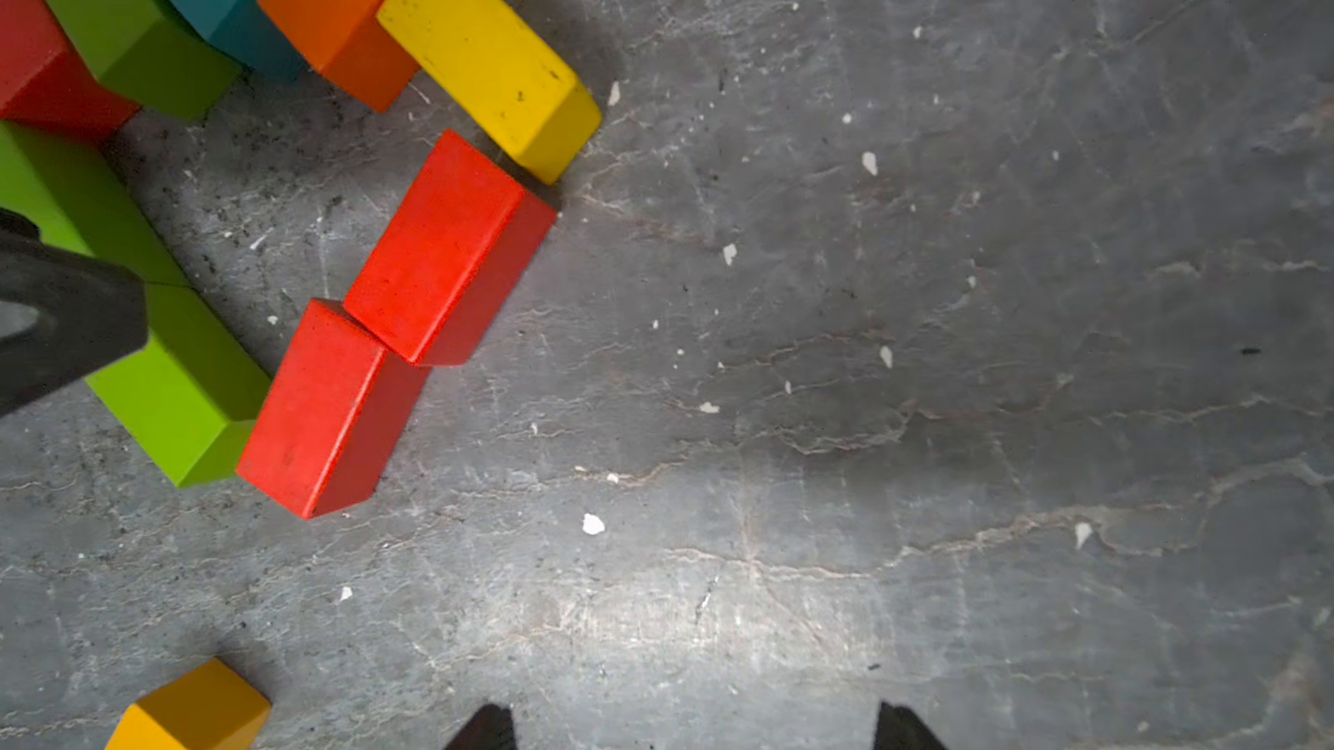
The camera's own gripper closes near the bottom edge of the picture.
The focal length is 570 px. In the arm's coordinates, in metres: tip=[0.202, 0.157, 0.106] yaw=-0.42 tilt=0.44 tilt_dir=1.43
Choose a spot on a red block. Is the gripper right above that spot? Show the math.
Red block: at (468, 228)
Going straight down, the gripper lands at: (746, 553)
Error right in the picture ≈ -0.080 m
Error up in the picture ≈ 0.094 m
Picture right, in the arm's axes = (cos(yaw), sin(yaw)) = (cos(-0.42), sin(-0.42)) = (0.913, -0.408)
Picture up, in the arm's axes = (-sin(yaw), cos(yaw)) = (0.408, 0.913)
Move = error right * picture right + error up * picture up = -0.080 * (0.913, -0.408) + 0.094 * (0.408, 0.913) = (-0.035, 0.118) m
Target = tip + move = (0.202, 0.157) + (-0.035, 0.118) = (0.167, 0.275) m
Distance to move = sqrt((-0.035)^2 + 0.118^2) = 0.123 m
Lined up (within 0.02 m)? 0.123 >= 0.02, so no
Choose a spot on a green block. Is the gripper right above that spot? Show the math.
Green block: at (184, 395)
Going straight down, the gripper lands at: (746, 553)
Error right in the picture ≈ -0.177 m
Error up in the picture ≈ 0.048 m
Picture right, in the arm's axes = (cos(yaw), sin(yaw)) = (cos(-0.42), sin(-0.42)) = (0.913, -0.408)
Picture up, in the arm's axes = (-sin(yaw), cos(yaw)) = (0.408, 0.913)
Move = error right * picture right + error up * picture up = -0.177 * (0.913, -0.408) + 0.048 * (0.408, 0.913) = (-0.142, 0.116) m
Target = tip + move = (0.202, 0.157) + (-0.142, 0.116) = (0.060, 0.273) m
Distance to move = sqrt((-0.142)^2 + 0.116^2) = 0.183 m
Lined up (within 0.02 m)? 0.183 >= 0.02, so no
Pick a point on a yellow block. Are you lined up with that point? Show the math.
Yellow block: at (473, 45)
Going straight down, the gripper lands at: (746, 553)
Error right in the picture ≈ -0.078 m
Error up in the picture ≈ 0.143 m
Picture right, in the arm's axes = (cos(yaw), sin(yaw)) = (cos(-0.42), sin(-0.42)) = (0.913, -0.408)
Picture up, in the arm's axes = (-sin(yaw), cos(yaw)) = (0.408, 0.913)
Move = error right * picture right + error up * picture up = -0.078 * (0.913, -0.408) + 0.143 * (0.408, 0.913) = (-0.013, 0.162) m
Target = tip + move = (0.202, 0.157) + (-0.013, 0.162) = (0.189, 0.319) m
Distance to move = sqrt((-0.013)^2 + 0.162^2) = 0.163 m
Lined up (within 0.02 m)? 0.163 >= 0.02, so no
